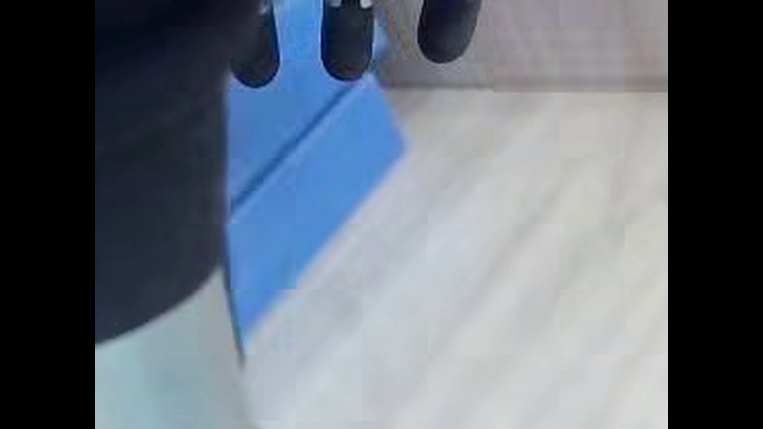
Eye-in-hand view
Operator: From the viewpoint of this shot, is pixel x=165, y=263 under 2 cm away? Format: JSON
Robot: {"estimate": false}
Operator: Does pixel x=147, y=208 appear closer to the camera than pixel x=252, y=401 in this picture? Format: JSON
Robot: {"estimate": true}
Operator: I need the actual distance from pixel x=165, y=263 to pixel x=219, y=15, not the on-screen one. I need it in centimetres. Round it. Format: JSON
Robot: {"estimate_cm": 2}
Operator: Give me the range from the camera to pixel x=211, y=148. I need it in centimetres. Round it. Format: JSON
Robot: {"estimate_cm": 5}
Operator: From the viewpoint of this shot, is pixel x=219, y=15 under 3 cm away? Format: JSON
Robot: {"estimate": false}
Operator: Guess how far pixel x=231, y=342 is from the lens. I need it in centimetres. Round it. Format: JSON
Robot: {"estimate_cm": 7}
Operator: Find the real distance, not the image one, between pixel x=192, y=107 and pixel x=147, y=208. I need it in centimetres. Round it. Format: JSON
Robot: {"estimate_cm": 1}
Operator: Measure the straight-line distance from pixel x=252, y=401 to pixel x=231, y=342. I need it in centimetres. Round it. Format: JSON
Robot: {"estimate_cm": 14}
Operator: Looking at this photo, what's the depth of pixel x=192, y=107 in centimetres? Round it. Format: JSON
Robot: {"estimate_cm": 5}
